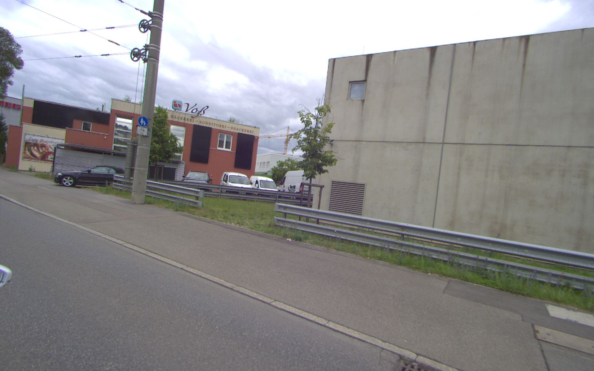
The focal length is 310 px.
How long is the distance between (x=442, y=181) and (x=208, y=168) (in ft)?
77.7

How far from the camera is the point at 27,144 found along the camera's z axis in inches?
1032

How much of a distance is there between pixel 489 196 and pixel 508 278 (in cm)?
545

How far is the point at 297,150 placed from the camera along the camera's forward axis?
11.4 meters

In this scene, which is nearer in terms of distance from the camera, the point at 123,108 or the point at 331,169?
the point at 331,169

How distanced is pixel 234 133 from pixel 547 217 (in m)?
26.5

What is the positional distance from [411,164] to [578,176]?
16.5 ft

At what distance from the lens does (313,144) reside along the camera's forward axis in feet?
34.5

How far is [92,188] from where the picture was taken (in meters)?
17.1

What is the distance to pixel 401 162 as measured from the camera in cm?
1233

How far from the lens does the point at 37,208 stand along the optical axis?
31.8 feet

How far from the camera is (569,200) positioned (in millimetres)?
9683

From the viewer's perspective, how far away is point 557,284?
629cm

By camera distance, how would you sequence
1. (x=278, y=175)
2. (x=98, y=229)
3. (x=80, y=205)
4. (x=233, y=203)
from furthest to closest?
(x=278, y=175)
(x=233, y=203)
(x=80, y=205)
(x=98, y=229)

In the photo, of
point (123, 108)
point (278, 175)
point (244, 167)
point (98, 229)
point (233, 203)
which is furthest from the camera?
point (278, 175)

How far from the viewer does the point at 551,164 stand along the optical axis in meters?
9.96

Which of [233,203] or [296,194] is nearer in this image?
[233,203]

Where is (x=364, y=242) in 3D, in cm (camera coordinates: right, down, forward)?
(189, 133, 870)

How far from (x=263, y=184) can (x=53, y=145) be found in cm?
1890

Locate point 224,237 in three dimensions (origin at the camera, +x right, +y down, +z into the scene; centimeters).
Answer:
(-197, 113, 820)

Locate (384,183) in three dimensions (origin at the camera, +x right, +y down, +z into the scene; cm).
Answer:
(357, -40, 1266)

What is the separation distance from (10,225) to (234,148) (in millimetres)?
24908

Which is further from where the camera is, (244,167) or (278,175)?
(278,175)
